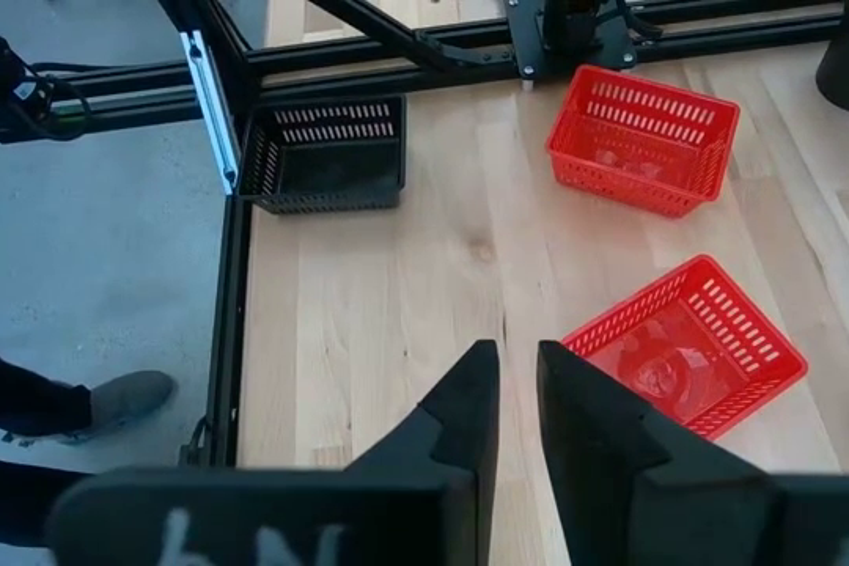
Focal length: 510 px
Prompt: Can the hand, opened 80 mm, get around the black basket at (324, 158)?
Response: no

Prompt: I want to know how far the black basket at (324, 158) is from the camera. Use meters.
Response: 0.536 m

